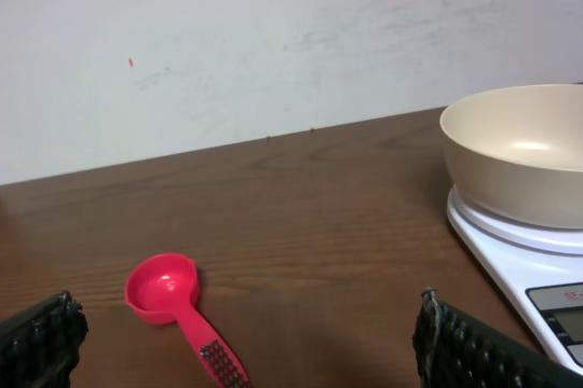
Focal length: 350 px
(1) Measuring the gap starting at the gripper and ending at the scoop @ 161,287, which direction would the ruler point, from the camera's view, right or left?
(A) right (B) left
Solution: B
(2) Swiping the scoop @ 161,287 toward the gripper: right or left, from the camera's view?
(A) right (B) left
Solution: A
